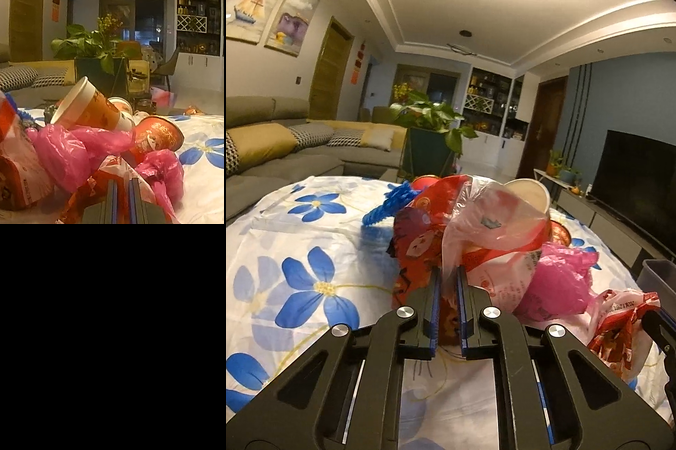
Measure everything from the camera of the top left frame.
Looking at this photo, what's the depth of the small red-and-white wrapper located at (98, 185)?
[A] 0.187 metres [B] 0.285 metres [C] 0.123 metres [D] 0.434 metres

[C]

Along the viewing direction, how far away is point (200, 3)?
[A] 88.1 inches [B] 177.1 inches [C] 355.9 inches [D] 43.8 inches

[B]

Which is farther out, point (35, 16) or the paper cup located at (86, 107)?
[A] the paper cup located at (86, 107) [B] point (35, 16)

[B]

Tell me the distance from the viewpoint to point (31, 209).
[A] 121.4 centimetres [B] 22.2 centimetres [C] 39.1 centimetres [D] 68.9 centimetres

[B]

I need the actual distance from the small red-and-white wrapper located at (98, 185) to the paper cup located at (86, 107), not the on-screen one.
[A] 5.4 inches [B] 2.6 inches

[A]

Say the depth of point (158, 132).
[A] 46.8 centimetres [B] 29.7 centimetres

[B]

